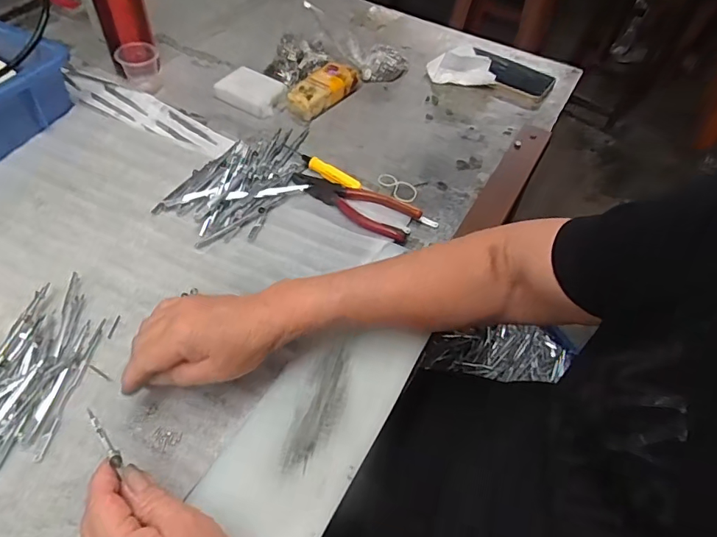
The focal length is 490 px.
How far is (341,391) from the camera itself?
1.292 ft

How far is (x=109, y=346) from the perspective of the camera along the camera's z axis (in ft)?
1.360

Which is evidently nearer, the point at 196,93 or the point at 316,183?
the point at 316,183

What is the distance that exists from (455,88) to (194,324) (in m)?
0.513

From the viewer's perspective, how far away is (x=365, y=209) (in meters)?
0.529

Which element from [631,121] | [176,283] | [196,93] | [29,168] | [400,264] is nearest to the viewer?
[400,264]

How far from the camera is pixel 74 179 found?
52.7cm

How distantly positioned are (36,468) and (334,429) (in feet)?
0.714

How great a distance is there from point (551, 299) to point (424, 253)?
0.099 metres

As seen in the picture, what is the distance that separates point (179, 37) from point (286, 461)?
0.633 meters

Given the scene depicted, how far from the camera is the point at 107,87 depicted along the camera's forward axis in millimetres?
635

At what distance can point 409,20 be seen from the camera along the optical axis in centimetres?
79.3

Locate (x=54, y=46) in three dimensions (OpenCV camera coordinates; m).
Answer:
(-0.338, -0.247, 0.541)

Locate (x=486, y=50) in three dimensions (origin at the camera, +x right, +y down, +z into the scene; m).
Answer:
(0.196, -0.335, 0.745)

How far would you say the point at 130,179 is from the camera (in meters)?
0.538

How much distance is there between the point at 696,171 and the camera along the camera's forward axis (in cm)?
142.5

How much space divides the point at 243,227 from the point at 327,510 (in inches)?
11.14

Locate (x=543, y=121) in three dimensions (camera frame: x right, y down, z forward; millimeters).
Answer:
(244, -194, 641)

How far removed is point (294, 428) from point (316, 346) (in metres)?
0.071

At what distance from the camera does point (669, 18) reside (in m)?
1.592

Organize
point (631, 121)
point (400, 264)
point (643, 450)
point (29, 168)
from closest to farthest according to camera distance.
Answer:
point (643, 450), point (400, 264), point (29, 168), point (631, 121)

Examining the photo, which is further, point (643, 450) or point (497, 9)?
point (497, 9)
